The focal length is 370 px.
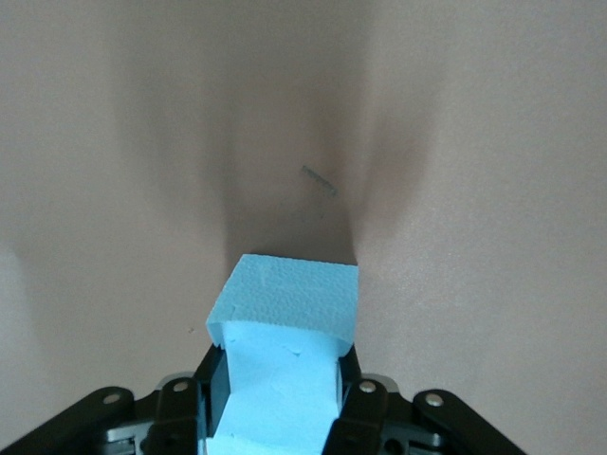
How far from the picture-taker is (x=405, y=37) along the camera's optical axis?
0.476 feet

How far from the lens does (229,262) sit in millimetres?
196

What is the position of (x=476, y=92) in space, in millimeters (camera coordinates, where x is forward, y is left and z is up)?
(148, -69, 56)

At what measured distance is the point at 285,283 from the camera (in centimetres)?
16.6

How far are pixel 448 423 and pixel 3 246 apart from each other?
252 mm

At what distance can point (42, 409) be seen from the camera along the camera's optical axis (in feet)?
0.878

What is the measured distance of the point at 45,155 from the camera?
19.0cm

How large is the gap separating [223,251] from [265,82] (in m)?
0.087

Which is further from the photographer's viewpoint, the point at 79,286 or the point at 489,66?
the point at 79,286

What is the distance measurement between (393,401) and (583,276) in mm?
118

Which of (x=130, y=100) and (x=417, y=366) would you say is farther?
(x=417, y=366)

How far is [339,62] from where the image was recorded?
0.500 feet

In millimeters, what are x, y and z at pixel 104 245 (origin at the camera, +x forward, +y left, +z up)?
(205, 113, -8)

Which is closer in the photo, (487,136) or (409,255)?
(487,136)

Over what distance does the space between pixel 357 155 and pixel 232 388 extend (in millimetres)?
112

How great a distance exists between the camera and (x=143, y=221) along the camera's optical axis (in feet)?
0.640

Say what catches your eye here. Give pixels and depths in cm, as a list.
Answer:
- block [285, 303]: 15.1 cm

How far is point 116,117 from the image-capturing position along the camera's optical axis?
176 millimetres
